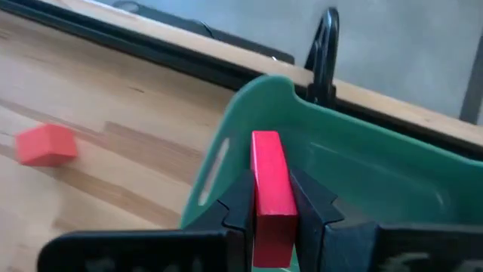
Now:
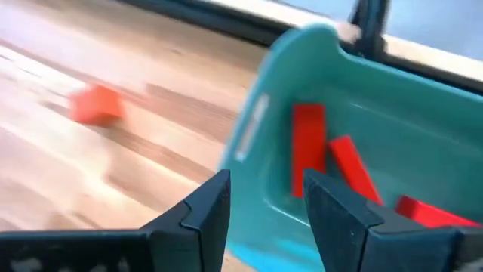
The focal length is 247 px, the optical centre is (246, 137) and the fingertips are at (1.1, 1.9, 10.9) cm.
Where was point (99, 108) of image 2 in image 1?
[52, 148]
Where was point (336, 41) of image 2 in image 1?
[292, 89]
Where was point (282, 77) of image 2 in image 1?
[244, 119]
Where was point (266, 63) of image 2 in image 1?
[231, 106]
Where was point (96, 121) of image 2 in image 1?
[46, 162]
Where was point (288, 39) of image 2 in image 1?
[250, 85]
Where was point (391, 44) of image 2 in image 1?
[340, 89]
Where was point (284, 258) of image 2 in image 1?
out of view
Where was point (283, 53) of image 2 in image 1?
[245, 97]
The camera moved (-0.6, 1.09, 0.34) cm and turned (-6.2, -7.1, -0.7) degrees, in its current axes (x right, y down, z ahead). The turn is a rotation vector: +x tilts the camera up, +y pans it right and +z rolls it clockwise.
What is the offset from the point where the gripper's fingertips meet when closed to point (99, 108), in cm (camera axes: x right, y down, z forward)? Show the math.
In image 1: (52, 148)
Lens distortion: small, but the point shifts too little to triangulate reliably
Depth by eye ~ 23.0 cm
Right of the camera = (x - centre x) * depth / focal length = (99 - 246) * 23.0 / 247 = -13.7 cm
Down from the camera = (y - centre y) * depth / focal length = (108 - 137) * 23.0 / 247 = -2.7 cm
From the fingertips = (right, down, depth) - fingertips = (-13.7, -2.7, 23.0) - (1.1, 1.9, 10.9) = (-14.8, -4.6, 12.1) cm
Would closing now pinch that exact spot? no
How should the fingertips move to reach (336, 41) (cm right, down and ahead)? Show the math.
In image 1: (292, 89)
Lens distortion: small
Without the rotation = (292, 89) rotated by (6.2, 7.1, 0.7) degrees = (327, 59)
Disparity in y = 59 - 41 = 18 px
Pixels from centre = 59 - 137 = -78 px
Depth = (focal length * move down - pixels from centre * move ahead) / disparity = (247 * 1.09 - (-78) * 0.34) / 18 = (269.23 - (-26.52)) / 18 = 295.75 / 18 = 16.4 cm
Right of the camera = (x - centre x) * depth / focal length = (336 - 246) * 16.4 / 247 = 6.0 cm
Down from the camera = (y - centre y) * depth / focal length = (41 - 137) * 16.4 / 247 = -6.4 cm
From the fingertips = (right, down, depth) - fingertips = (6.0, -6.4, 16.4) - (1.1, 1.9, 10.9) = (4.9, -8.3, 5.5) cm
Would closing now pinch that exact spot? no
